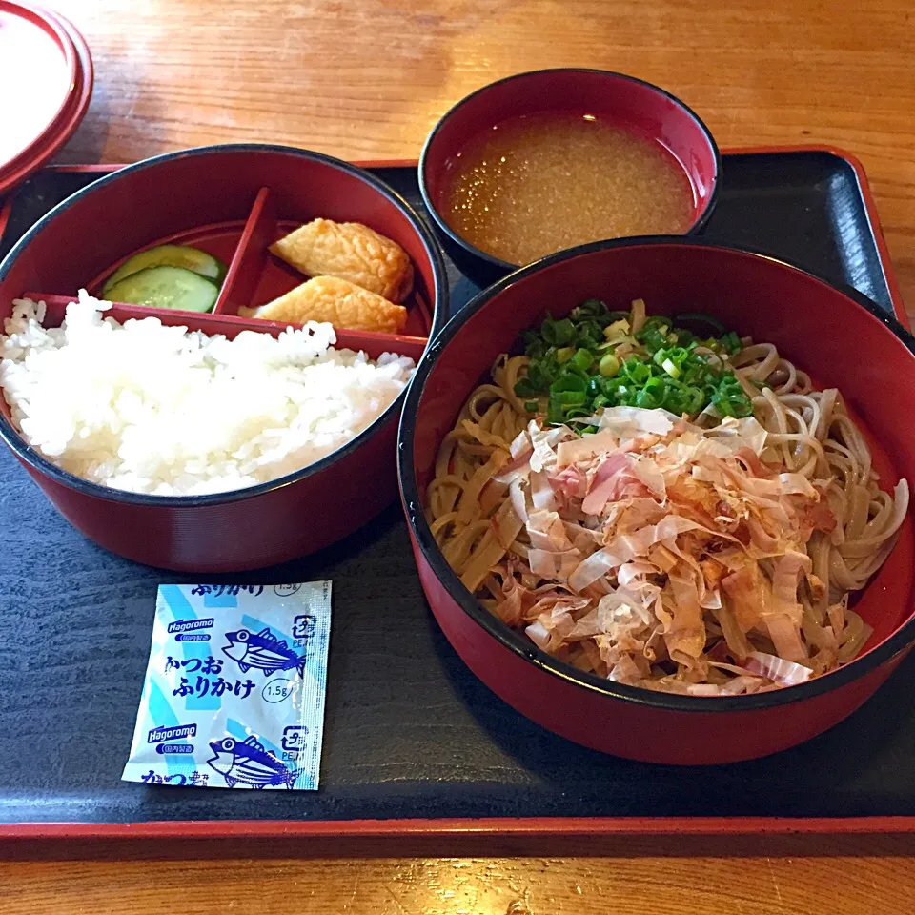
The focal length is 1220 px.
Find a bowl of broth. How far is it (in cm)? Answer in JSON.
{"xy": [565, 169], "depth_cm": 47.8}
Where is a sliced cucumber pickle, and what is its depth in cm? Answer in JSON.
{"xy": [169, 260], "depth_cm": 47.7}
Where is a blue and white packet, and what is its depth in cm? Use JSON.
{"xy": [233, 688], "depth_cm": 38.4}
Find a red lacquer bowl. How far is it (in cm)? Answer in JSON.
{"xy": [565, 99], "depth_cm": 48.7}
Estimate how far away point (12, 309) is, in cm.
44.0
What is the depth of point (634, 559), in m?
0.360
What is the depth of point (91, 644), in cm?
39.9
